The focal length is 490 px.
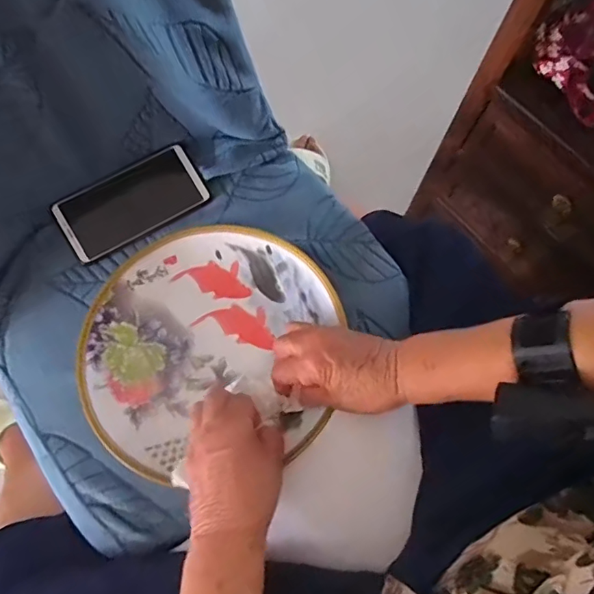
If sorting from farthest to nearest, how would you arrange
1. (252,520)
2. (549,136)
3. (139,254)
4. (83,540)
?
1. (549,136)
2. (139,254)
3. (83,540)
4. (252,520)

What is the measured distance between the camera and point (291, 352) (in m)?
0.431

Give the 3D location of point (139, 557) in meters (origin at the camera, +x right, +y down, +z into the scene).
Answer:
(-0.136, 0.224, 0.426)

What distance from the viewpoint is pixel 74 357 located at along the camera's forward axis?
48.4 cm

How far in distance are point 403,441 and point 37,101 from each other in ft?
1.408

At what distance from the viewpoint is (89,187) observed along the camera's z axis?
21.29 inches

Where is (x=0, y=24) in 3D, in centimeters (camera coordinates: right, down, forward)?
(-21.8, -20.0, 36.4)

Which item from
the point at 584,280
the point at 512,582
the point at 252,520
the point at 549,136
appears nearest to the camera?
the point at 512,582

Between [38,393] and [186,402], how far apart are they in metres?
0.144

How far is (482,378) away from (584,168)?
1.370 ft

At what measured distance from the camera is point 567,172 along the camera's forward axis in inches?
25.47

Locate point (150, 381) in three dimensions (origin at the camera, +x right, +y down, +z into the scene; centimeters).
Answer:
(-14.2, 8.2, 48.0)

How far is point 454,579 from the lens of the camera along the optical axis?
0.978 ft

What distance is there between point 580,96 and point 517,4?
15.5cm

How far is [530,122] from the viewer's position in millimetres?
648

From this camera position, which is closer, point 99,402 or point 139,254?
point 99,402

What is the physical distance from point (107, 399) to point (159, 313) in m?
0.097

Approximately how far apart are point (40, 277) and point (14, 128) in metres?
0.155

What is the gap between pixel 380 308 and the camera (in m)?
0.518

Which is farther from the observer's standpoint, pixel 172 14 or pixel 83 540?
pixel 83 540

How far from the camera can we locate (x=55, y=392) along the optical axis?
479 mm

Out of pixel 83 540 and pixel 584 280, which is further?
pixel 584 280

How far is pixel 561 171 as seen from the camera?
2.144 feet
